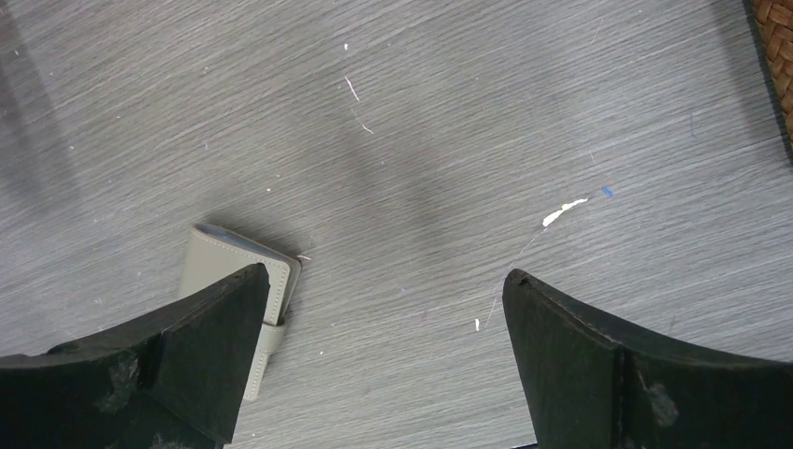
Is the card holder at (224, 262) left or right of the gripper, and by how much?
Just about 4.0 in to the left.
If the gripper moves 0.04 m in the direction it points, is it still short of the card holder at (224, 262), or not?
Yes
